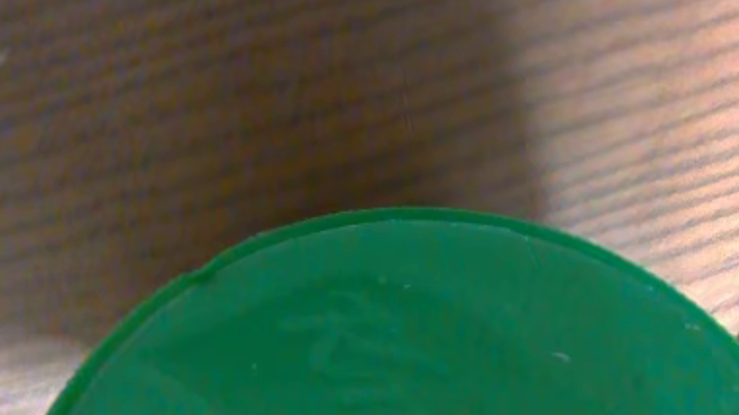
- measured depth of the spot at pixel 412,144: 10.5 cm
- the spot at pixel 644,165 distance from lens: 11.1 cm
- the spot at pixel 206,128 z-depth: 10.0 cm
